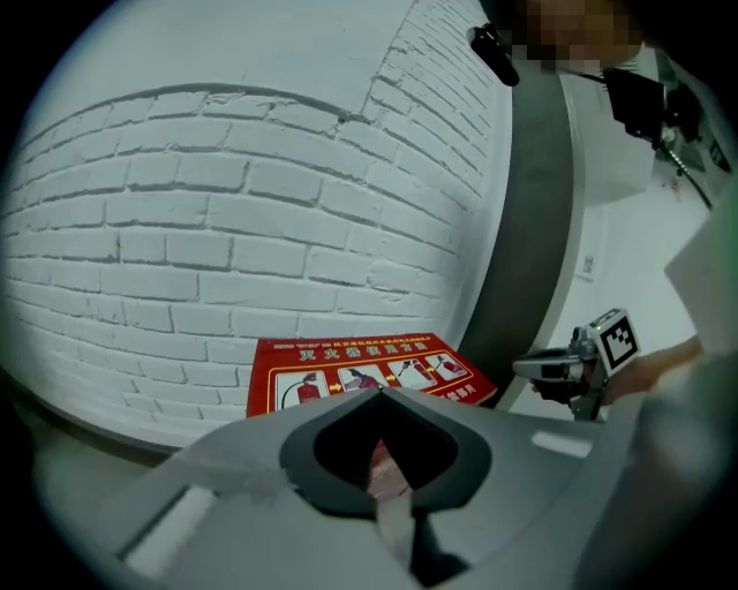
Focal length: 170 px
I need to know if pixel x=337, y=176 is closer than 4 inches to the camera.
No
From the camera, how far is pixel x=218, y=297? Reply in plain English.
Around 9.4 inches.
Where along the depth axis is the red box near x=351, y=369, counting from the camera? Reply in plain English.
That's 9.0 inches.
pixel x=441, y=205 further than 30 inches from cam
No
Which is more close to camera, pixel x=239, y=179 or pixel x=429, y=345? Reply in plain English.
The nearer one is pixel x=239, y=179.
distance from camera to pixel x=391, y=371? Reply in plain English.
That's 9.5 inches.
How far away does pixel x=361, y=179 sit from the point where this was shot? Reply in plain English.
It's roughly 10.7 inches from the lens.
